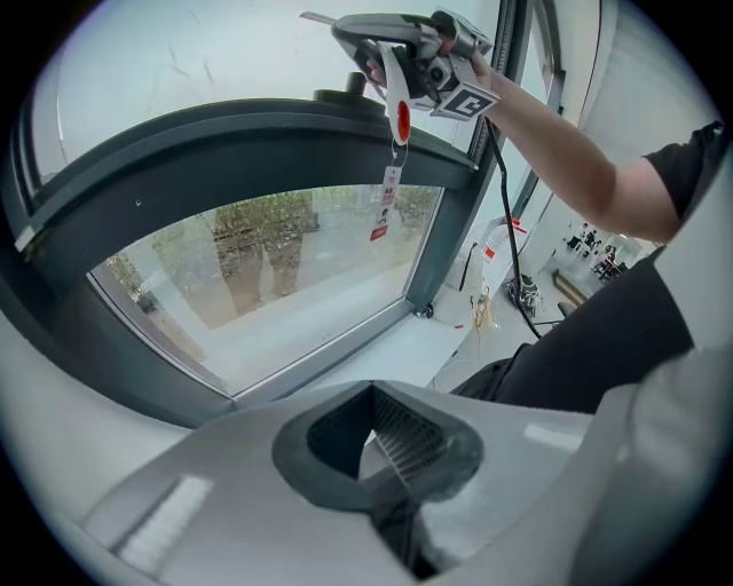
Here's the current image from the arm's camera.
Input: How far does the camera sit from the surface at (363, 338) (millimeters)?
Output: Roughly 710 millimeters.
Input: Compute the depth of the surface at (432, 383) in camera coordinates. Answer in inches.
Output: Roughly 39.7 inches.
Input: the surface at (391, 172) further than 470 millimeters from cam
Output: No.
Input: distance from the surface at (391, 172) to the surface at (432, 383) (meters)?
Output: Roughly 1.153 meters.
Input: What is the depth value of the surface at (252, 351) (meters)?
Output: Roughly 0.437 meters.
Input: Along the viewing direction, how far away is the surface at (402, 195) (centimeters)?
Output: Roughly 45.6 centimeters.
